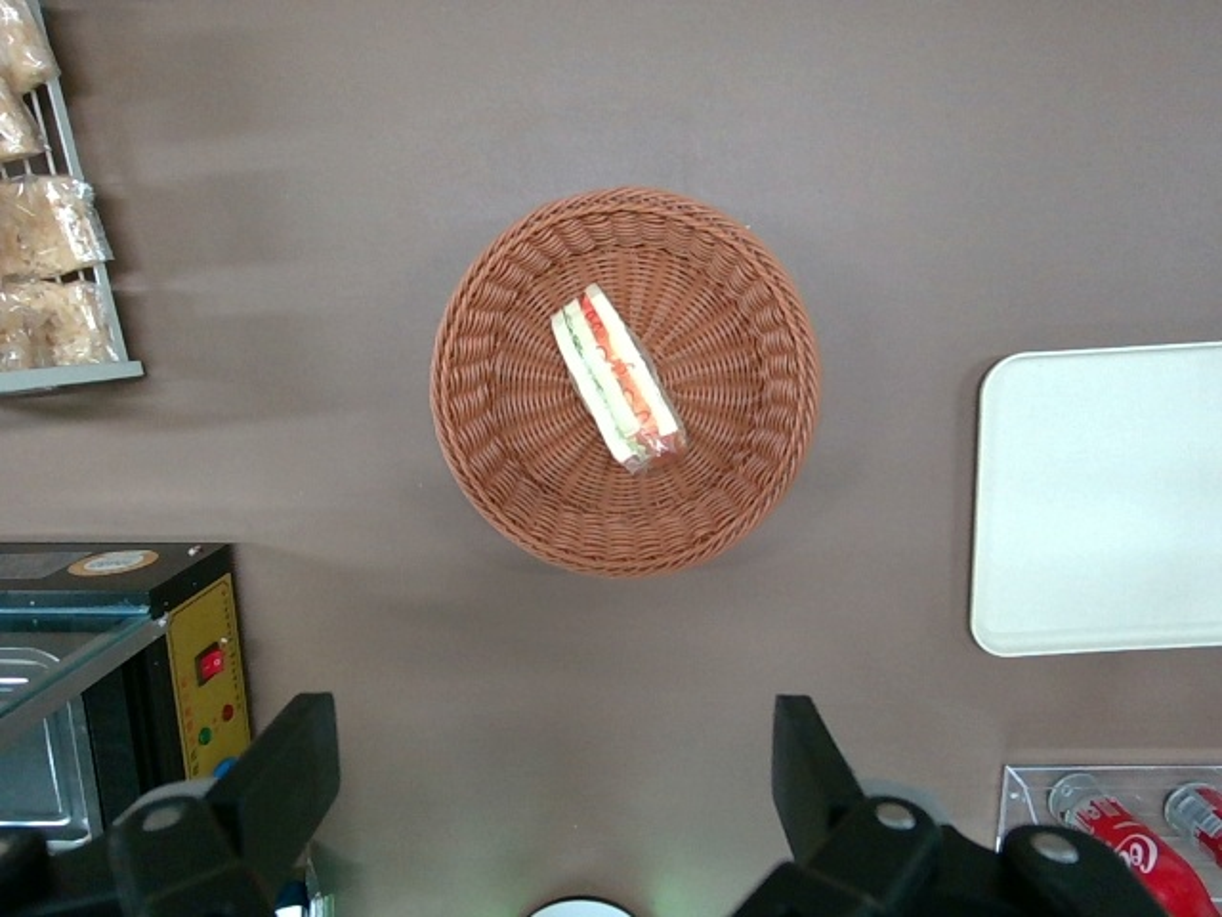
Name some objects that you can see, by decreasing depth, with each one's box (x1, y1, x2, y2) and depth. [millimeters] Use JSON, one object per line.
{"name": "red soda bottle", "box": [1048, 774, 1218, 917], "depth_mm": 657}
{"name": "white tray", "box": [972, 342, 1222, 655], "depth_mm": 629}
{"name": "brown wicker basket", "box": [432, 187, 819, 577], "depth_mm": 589}
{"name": "packaged bread", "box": [0, 281, 118, 365], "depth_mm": 567}
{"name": "gray metal rack", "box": [0, 0, 143, 395], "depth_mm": 566}
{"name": "packaged bread", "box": [0, 298, 36, 371], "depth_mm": 553}
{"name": "packaged bread", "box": [0, 176, 111, 279], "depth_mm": 549}
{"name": "black yellow toaster oven", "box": [0, 543, 250, 848], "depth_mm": 522}
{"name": "wrapped sandwich", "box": [552, 285, 687, 474], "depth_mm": 515}

